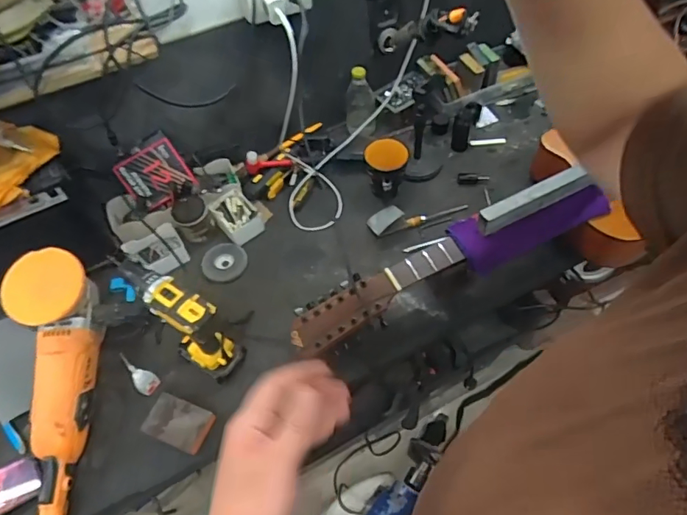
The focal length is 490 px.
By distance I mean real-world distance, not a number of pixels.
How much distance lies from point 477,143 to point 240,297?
2.149 feet

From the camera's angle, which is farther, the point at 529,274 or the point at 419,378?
the point at 419,378

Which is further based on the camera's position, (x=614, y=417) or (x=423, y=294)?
(x=423, y=294)

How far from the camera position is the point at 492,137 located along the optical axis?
46.12 inches

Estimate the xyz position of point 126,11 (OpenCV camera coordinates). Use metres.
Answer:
(-0.353, -0.400, 0.803)

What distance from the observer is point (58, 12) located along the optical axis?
0.721m

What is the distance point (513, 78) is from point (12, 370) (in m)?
1.262

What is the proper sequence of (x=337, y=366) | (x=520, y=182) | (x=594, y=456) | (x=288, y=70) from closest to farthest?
1. (x=594, y=456)
2. (x=337, y=366)
3. (x=288, y=70)
4. (x=520, y=182)

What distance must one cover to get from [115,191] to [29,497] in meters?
0.571

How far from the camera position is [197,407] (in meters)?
0.841

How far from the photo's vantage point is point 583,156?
0.443 meters

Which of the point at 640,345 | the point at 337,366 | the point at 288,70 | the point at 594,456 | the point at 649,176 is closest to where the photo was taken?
the point at 594,456

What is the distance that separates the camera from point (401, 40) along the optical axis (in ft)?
3.531

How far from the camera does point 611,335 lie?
1.005ft

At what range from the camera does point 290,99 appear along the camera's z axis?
3.344 ft

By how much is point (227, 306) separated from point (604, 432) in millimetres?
765

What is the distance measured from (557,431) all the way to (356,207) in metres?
0.840

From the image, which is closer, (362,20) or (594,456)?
(594,456)

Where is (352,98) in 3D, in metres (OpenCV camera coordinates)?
(0.020, -0.359, 1.112)

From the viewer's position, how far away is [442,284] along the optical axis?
3.044 ft

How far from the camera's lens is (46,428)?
0.752 meters

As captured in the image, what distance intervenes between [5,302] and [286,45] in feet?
2.075

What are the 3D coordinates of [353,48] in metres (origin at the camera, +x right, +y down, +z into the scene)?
(0.022, -0.449, 1.062)
